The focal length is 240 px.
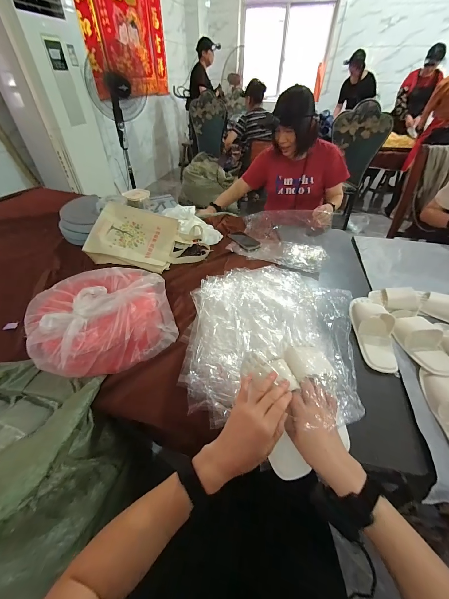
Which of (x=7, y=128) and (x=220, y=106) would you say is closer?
(x=7, y=128)

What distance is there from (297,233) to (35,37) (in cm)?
172.1

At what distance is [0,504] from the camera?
0.369 metres

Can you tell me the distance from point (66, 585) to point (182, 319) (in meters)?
0.516

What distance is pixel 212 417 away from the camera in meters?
0.496

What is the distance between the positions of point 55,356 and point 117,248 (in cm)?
48.1

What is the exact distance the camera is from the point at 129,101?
1.829 meters

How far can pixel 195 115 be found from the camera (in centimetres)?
223.0

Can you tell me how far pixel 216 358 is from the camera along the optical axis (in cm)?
57.0

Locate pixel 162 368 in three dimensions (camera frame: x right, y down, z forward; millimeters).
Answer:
(-147, 164, 568)

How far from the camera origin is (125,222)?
0.913 m

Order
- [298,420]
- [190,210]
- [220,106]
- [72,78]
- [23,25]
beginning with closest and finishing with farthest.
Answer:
[298,420]
[190,210]
[23,25]
[72,78]
[220,106]

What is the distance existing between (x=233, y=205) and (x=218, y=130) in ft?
2.232

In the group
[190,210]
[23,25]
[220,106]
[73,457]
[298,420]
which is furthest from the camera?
[220,106]

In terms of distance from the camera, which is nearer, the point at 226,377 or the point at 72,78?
the point at 226,377

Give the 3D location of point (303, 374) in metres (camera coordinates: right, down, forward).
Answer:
(0.149, 0.141, 0.449)

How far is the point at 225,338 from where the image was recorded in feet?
2.023

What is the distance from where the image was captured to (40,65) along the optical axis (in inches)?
51.64

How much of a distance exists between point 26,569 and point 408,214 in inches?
77.26

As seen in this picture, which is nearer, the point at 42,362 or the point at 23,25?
the point at 42,362

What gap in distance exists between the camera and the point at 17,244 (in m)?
0.963

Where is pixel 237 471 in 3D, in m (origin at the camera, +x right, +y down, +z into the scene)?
(0.019, 0.251, 0.349)

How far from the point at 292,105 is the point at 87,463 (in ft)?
4.455
